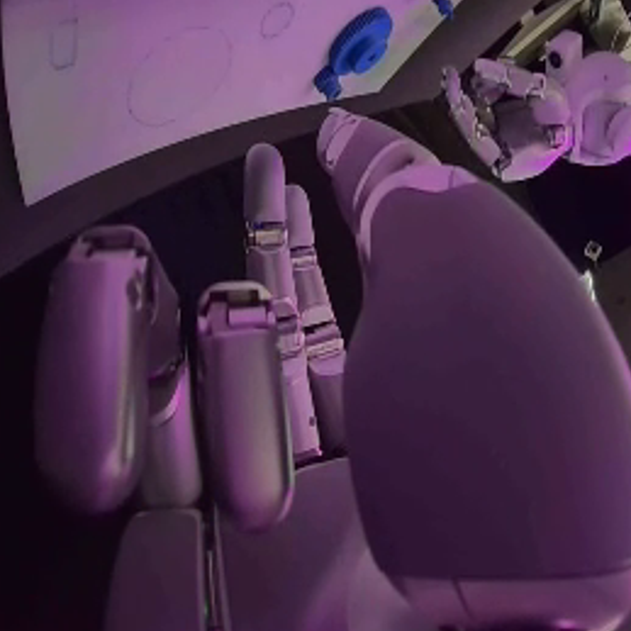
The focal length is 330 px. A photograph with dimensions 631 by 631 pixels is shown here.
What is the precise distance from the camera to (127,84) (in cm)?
13.7

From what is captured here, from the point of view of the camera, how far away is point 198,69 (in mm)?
162

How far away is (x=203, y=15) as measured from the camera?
0.129 meters

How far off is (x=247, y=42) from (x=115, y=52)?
0.261 feet

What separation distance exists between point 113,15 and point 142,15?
1.4cm

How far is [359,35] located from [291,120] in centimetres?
14.9

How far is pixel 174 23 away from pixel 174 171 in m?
0.156

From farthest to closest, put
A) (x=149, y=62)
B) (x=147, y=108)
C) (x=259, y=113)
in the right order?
1. (x=259, y=113)
2. (x=147, y=108)
3. (x=149, y=62)

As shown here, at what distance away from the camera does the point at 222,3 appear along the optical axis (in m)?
0.129

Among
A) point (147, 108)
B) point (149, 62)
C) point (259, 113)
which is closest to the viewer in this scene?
point (149, 62)

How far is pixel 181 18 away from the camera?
123 mm

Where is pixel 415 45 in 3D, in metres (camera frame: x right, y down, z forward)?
(0.106, -0.246, 0.306)

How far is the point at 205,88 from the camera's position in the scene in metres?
0.180

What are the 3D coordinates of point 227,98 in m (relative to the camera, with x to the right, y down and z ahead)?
(-0.065, -0.117, 0.205)

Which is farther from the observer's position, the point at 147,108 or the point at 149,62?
the point at 147,108

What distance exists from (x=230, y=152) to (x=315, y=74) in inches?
4.33

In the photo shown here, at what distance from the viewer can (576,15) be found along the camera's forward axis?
864 millimetres

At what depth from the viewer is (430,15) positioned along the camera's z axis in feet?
0.856

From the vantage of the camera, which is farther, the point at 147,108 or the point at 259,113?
the point at 259,113

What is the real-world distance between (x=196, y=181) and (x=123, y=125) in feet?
0.453

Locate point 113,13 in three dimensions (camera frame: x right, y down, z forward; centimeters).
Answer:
(-8.7, -9.1, 9.7)

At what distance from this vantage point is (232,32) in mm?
152
